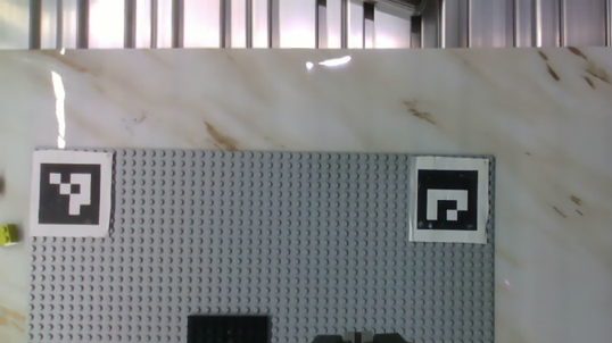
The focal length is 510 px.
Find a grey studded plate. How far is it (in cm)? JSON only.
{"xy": [284, 261], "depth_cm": 42.4}
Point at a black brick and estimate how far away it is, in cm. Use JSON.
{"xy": [228, 334], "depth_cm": 41.8}
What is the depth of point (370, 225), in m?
0.42
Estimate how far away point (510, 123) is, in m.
0.43
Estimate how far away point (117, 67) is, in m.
0.43
